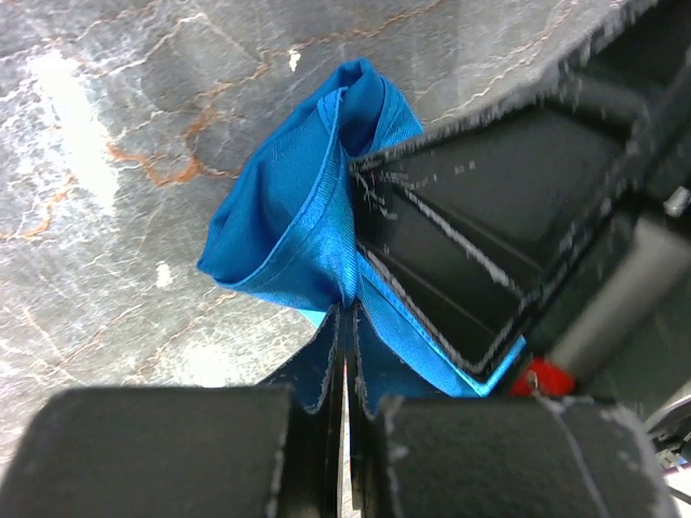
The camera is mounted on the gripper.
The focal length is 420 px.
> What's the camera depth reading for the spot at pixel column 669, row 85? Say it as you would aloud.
Seven centimetres
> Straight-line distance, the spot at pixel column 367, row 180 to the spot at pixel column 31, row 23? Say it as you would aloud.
Nine centimetres
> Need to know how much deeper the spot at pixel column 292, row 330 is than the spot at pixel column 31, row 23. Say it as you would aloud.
Eight centimetres
